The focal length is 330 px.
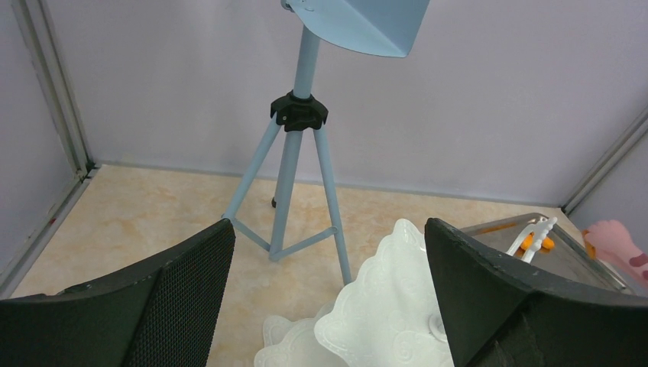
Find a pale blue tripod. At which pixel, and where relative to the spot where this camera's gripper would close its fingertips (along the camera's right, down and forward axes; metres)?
[294, 153], offset (-0.042, -0.056, 0.253)

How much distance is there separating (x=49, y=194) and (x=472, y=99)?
31.95 inches

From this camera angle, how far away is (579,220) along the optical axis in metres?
0.874

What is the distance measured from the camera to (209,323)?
0.119 m

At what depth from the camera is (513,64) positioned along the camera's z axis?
0.632m

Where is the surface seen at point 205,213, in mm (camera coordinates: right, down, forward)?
(-227, 55, 606)

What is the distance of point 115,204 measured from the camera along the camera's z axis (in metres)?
0.580

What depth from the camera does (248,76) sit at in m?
0.591

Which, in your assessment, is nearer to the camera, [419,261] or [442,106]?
[419,261]

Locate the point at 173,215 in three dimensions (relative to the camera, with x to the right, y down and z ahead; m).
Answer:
(-0.279, 0.057, 0.589)

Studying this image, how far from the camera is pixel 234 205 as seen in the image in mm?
403

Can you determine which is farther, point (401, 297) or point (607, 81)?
point (607, 81)

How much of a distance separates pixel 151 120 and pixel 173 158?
0.090 meters

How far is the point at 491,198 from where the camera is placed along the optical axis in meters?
0.857

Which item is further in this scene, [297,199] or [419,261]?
[297,199]

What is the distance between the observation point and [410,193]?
31.60 inches

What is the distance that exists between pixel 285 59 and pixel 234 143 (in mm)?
202

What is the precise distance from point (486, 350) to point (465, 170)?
29.98 inches
